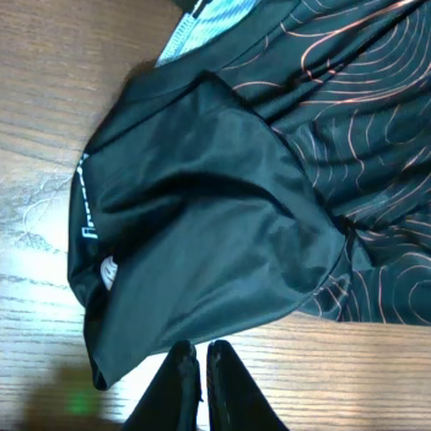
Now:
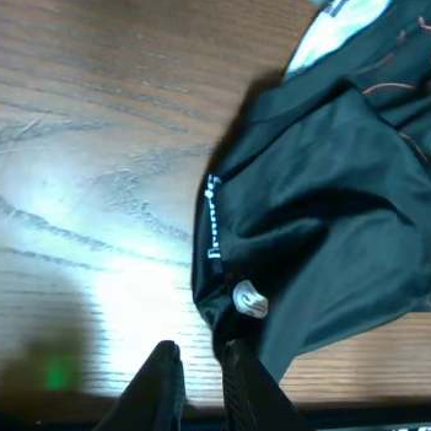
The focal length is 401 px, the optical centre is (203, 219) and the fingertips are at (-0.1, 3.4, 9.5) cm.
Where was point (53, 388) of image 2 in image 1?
[77, 413]
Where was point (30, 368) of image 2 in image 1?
[57, 393]
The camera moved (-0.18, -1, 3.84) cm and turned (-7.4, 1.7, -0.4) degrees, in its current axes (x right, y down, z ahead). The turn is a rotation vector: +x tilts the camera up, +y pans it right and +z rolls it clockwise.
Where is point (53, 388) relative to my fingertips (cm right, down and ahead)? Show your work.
In image 1: (77, 413)
Lens distortion: small
Corrected for the turn = (77, 413) rotated by (7.4, -1.7, 0.4) degrees = (70, 353)
Parallax in y = 353 - 388 = -35 px
Pixels from centre = 353 - 219 = 134 px
Depth = (focal length * move down - pixels from centre * move ahead) / parallax = (401 * (-1) - 134 * 3.84) / (-35) = (-401 - 514.56) / (-35) = -915.56 / (-35) = 26.2 cm
Right of the camera: about -9.9 cm
Down from the camera: about 11.2 cm
Offset = (right, down, depth) - fingertips = (-9.9, 11.2, 26.2) - (-0.1, 3.4, 9.5) = (-9.8, 7.8, 16.7) cm
Between the fingers? no
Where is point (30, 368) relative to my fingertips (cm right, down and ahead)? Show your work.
In image 1: (57, 393)
Lens distortion: small
Corrected for the turn = (57, 393) rotated by (7.4, -1.7, 0.4) degrees = (49, 335)
Parallax in y = 335 - 368 = -33 px
Pixels from centre = 335 - 219 = 116 px
Depth = (focal length * move down - pixels from centre * move ahead) / parallax = (401 * (-1) - 116 * 3.84) / (-33) = (-401 - 445.44) / (-33) = -846.44 / (-33) = 25.6 cm
Right of the camera: about -11.2 cm
Down from the camera: about 9.7 cm
Offset = (right, down, depth) - fingertips = (-11.2, 9.7, 25.6) - (-0.1, 3.4, 9.5) = (-11.1, 6.3, 16.1) cm
Between the fingers? no
